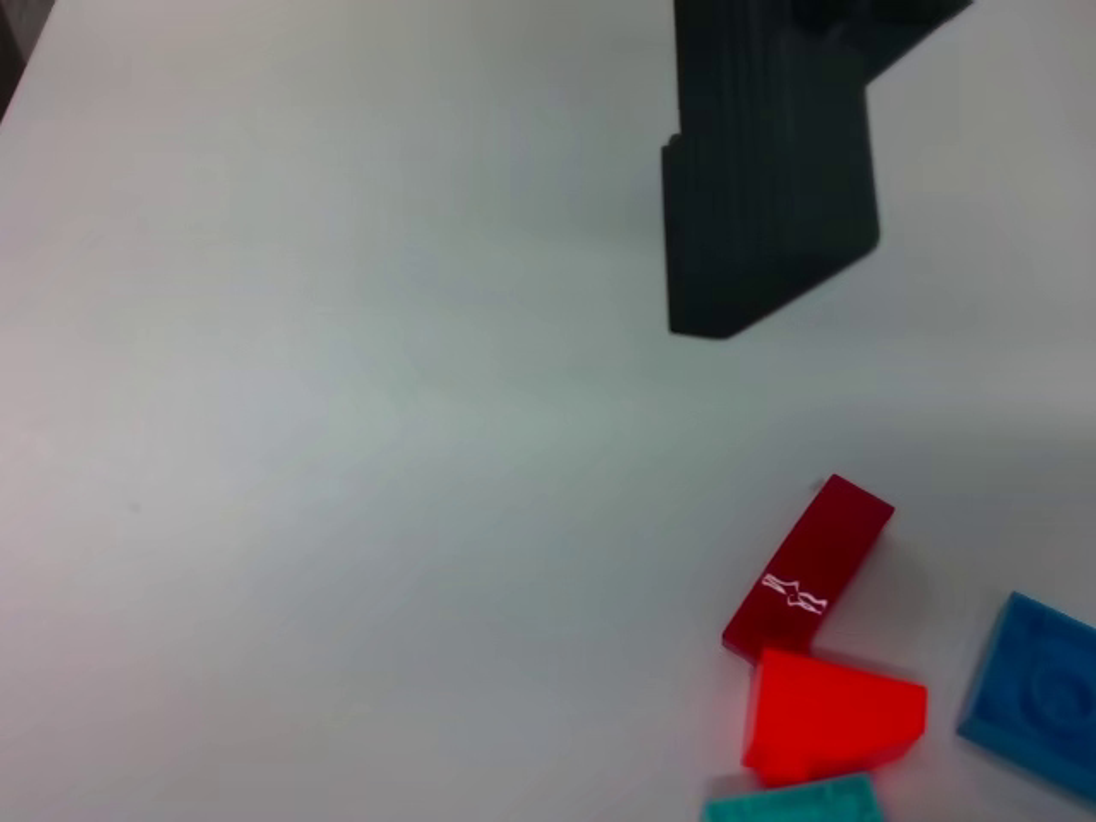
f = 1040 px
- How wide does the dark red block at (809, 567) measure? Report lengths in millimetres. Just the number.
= 16
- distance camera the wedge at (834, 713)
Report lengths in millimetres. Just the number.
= 197
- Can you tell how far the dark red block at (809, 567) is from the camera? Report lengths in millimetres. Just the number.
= 219
